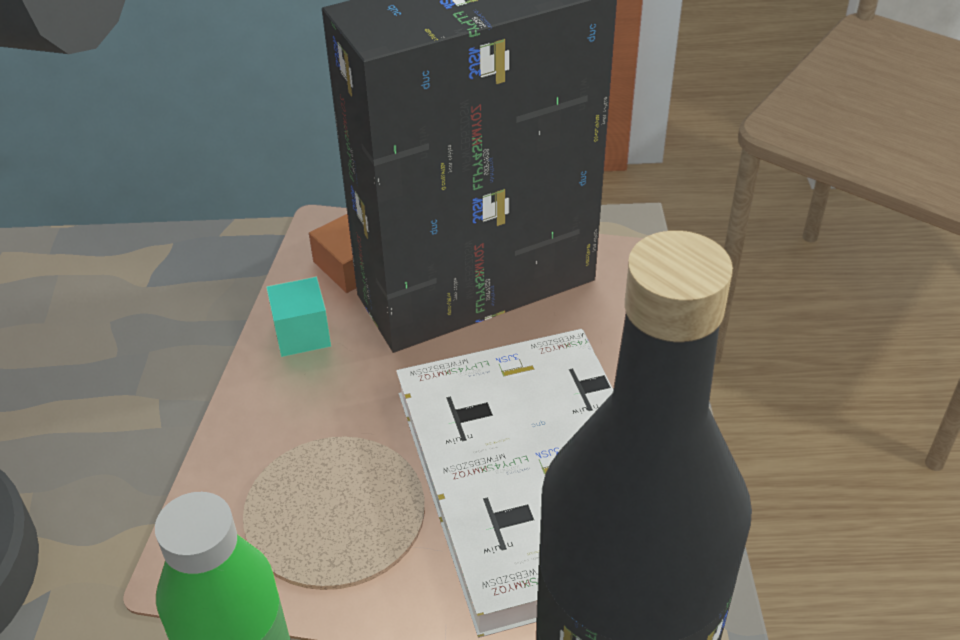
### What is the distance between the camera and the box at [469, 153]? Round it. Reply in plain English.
The camera is 64 centimetres from the box at [469, 153].

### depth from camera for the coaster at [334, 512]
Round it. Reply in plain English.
I'd say 63 centimetres.

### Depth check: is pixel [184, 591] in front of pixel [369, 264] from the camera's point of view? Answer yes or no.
Yes

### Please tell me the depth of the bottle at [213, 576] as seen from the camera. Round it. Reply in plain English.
Depth: 45 centimetres.

